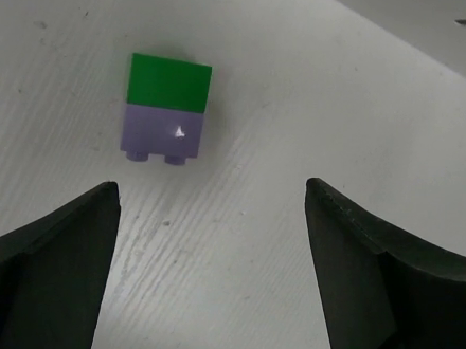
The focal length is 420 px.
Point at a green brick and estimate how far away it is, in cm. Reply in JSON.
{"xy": [162, 81], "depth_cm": 16.2}
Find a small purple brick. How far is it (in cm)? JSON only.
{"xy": [164, 131], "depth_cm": 16.6}
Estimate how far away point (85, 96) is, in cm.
18.5
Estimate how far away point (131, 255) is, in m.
0.21
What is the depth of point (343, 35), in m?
0.21
